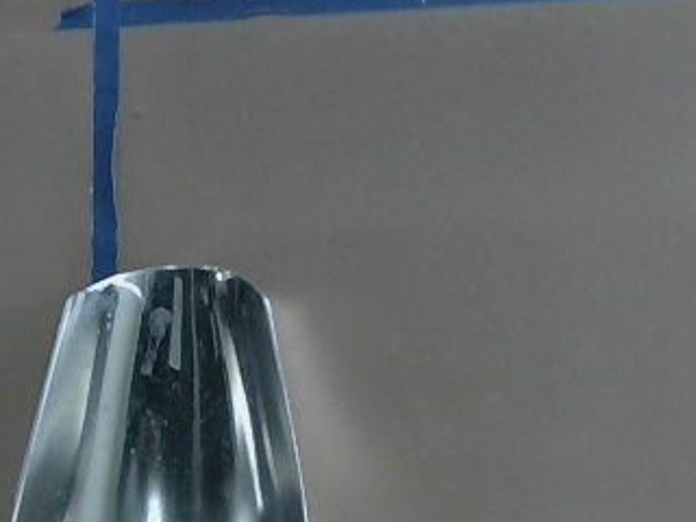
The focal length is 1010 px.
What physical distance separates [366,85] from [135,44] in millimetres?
85

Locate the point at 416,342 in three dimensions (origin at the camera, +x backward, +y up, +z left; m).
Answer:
(-0.347, -0.028, -0.023)

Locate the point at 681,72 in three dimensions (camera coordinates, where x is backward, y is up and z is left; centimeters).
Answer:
(-34.6, 6.2, -11.0)

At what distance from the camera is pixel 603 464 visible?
1.114ft

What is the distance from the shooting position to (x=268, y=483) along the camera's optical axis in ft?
1.101

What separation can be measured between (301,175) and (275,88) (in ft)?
0.107

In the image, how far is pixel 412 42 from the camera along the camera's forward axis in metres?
0.355

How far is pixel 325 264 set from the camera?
352 millimetres

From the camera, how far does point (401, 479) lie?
345mm

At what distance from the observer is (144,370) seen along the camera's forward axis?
0.333 meters

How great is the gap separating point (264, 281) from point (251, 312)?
0.045 ft

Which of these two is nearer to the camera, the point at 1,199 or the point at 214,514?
the point at 214,514

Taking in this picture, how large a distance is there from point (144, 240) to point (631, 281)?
168mm

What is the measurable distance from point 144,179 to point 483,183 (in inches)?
4.72

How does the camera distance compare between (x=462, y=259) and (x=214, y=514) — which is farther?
(x=462, y=259)

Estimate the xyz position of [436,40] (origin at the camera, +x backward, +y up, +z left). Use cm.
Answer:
(-35.4, 7.6, -3.0)

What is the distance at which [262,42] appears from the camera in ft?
1.178

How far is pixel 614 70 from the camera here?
0.348m

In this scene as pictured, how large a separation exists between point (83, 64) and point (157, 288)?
9.1 centimetres

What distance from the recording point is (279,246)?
354 mm

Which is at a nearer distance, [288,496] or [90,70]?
[288,496]
